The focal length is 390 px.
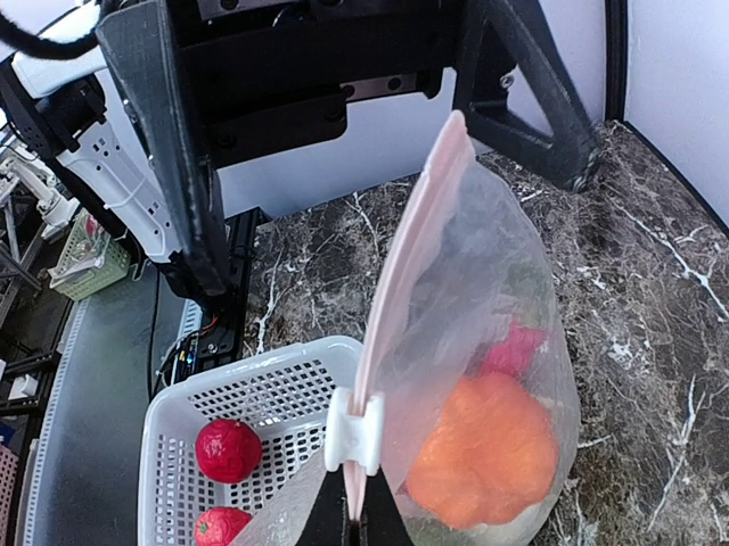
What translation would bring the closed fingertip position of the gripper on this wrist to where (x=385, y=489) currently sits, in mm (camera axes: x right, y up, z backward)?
(6, 6, 19)

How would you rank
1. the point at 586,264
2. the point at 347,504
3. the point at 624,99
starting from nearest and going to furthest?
1. the point at 347,504
2. the point at 586,264
3. the point at 624,99

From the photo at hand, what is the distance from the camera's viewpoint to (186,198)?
0.220 feet

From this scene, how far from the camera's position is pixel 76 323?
72.3 cm

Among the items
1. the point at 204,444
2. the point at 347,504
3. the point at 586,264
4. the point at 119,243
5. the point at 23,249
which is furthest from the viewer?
the point at 23,249

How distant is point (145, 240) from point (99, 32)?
0.42 meters

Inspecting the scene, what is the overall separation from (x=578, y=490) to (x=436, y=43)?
37.7 cm

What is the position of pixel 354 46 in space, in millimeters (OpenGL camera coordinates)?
(0, 78, -118)

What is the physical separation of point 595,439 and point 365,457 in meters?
0.35

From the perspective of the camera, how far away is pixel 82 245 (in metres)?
0.78

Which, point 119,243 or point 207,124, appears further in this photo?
point 119,243

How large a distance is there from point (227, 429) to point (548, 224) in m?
0.47

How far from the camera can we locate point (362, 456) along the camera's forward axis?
77 mm

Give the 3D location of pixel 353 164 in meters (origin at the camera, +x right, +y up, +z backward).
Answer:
(0.000, 0.194, -0.674)

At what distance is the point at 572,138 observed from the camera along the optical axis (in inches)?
3.28

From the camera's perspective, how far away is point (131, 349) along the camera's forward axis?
606mm

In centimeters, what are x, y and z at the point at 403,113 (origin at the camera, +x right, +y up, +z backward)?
(8.3, 26.6, -60.5)

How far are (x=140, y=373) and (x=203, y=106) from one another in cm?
58.1

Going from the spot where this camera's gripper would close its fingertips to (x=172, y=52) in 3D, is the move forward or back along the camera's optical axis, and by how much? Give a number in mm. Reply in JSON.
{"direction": "back", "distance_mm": 21}

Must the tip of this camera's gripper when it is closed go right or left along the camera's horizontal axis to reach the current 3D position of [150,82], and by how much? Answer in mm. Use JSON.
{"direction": "left", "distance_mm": 44}

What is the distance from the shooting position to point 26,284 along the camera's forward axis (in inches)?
102.34

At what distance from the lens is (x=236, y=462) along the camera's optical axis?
13.95 inches

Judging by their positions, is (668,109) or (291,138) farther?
(668,109)

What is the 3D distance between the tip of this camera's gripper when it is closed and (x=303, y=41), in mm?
130

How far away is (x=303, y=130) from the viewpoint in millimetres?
135

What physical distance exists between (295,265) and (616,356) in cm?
45.8

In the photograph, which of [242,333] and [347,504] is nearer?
[347,504]
